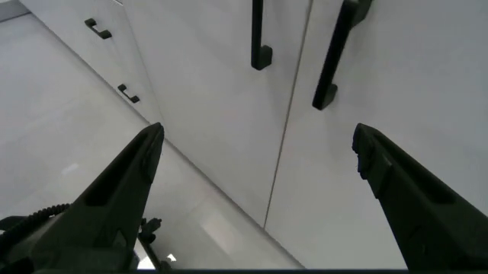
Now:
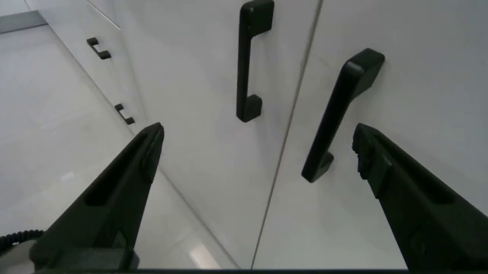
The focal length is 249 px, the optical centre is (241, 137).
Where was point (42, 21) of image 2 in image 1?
[24, 10]
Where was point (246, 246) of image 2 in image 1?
[260, 196]
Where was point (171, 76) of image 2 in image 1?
[180, 44]
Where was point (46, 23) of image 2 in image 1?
[29, 12]
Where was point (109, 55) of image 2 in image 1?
[110, 35]
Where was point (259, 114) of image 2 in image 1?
[270, 63]
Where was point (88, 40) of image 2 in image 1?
[86, 21]
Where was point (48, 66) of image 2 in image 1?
[40, 56]
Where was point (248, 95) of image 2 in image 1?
[261, 45]
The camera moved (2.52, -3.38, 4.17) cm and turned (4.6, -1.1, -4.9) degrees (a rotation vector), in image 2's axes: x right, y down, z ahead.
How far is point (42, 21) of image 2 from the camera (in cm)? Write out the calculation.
Match in image 1: (24, 10)
Lens distortion: small
With the camera's turn undone = (24, 10) rotated by (-4.6, 1.1, 4.9) degrees = (50, 19)
Shift in x = 50 - 42 = 8 px, too small to triangulate
Depth ≈ 145.0 cm
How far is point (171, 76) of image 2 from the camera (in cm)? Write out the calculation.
Match in image 1: (180, 44)
Lens distortion: small
With the camera's turn undone = (180, 44) rotated by (-4.6, 1.1, 4.9) degrees = (194, 62)
Shift in x = 194 - 171 = 23 px
Pixels from centre = 194 - 241 = -47 px
Depth = (focal length * move right - pixels from centre * move ahead) / shift = (249 * 2.52 - (-47) * 4.17) / 23 = (627.48 - (-195.99)) / 23 = 823.47 / 23 = 35.8 cm
